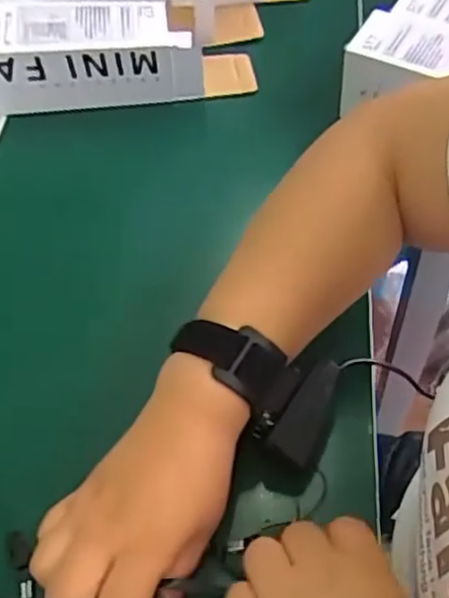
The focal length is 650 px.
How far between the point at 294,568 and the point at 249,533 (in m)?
0.07

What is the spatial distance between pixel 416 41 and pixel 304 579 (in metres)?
0.44

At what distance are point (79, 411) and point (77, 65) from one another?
0.27 meters

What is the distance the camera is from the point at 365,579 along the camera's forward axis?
0.873 ft

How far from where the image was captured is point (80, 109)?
1.990 ft

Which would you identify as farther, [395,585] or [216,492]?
[216,492]

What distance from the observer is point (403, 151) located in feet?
1.22

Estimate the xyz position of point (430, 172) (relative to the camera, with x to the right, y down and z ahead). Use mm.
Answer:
(115, -68, 370)

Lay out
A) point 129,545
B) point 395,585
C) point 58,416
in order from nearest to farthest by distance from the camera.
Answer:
point 395,585 < point 129,545 < point 58,416

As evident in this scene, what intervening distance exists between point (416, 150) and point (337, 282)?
0.08m

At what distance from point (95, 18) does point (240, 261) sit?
0.29 metres

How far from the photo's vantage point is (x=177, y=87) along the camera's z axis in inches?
23.68

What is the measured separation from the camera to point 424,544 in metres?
0.27

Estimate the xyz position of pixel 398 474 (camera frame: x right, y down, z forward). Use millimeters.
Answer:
(148, 149, 526)

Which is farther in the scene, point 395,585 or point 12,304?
point 12,304

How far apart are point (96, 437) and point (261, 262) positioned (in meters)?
0.22

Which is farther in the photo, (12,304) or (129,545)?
(12,304)

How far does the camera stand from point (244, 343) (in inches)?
13.80

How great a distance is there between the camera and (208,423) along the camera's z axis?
1.101 ft

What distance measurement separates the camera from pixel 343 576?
268 mm

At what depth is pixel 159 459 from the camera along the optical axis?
1.062 ft

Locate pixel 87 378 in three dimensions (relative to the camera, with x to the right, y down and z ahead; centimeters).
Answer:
(-11.0, 6.8, 54.5)

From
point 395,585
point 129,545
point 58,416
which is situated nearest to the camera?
point 395,585
